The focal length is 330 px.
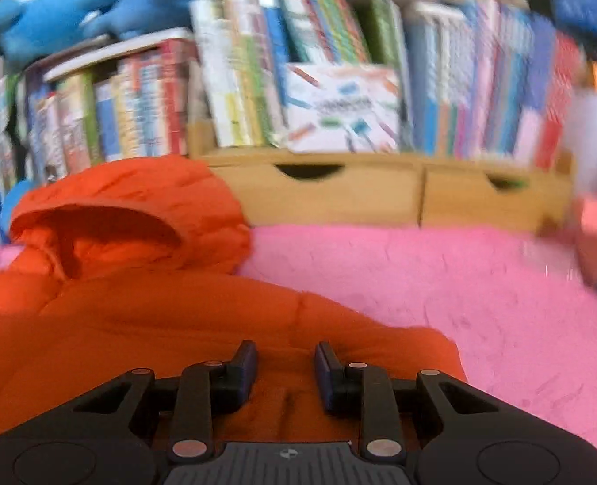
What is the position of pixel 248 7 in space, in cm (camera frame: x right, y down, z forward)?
(-5.7, -28.8, 32.4)

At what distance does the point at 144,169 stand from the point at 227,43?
0.694ft

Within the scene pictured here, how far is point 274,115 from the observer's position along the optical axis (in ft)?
1.249

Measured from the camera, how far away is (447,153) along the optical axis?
1.157ft

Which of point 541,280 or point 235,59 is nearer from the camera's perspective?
point 541,280

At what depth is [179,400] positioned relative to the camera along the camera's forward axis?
0.068 m

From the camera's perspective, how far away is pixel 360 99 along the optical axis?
0.313 meters

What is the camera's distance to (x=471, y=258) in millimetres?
303

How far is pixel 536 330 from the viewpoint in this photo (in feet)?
0.663

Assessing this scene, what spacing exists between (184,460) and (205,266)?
19.3 cm

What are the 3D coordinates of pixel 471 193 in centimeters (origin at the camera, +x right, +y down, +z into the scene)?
(19.8, -6.0, 34.1)

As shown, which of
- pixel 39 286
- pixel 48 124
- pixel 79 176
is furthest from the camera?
pixel 48 124

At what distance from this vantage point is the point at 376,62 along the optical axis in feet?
1.168

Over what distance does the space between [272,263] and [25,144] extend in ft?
1.239

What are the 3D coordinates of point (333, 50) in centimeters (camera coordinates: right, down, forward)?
(4.3, -23.5, 35.2)

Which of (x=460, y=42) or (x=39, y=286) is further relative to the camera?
(x=460, y=42)

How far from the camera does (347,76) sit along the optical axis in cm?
30.4

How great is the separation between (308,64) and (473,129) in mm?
211

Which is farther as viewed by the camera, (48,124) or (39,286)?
(48,124)

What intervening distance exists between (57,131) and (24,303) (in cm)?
27.0

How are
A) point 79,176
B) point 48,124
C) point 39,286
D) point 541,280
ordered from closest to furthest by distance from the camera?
point 39,286, point 79,176, point 541,280, point 48,124

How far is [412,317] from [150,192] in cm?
21.2

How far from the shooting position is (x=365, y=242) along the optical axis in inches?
13.01
